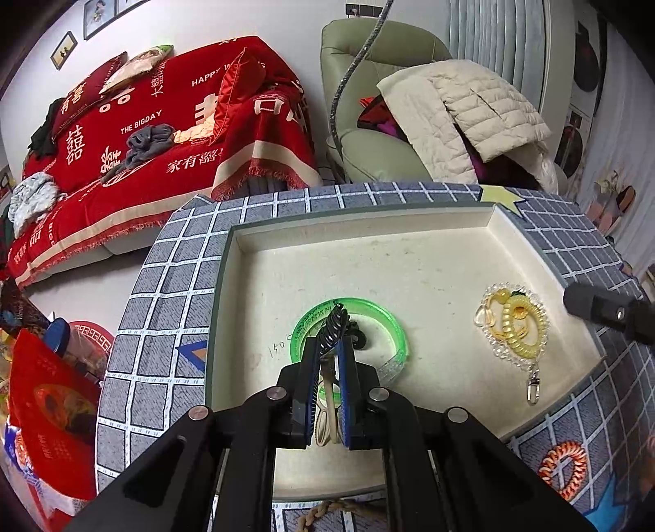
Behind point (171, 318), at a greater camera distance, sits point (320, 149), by 114.9 cm.
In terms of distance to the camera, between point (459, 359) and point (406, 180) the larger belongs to point (406, 180).
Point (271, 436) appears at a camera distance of 6.2 cm.
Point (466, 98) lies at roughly 43.0 cm from the camera.
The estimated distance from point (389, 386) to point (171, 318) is 18.3 cm.
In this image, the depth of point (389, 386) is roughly 14.9 cm.
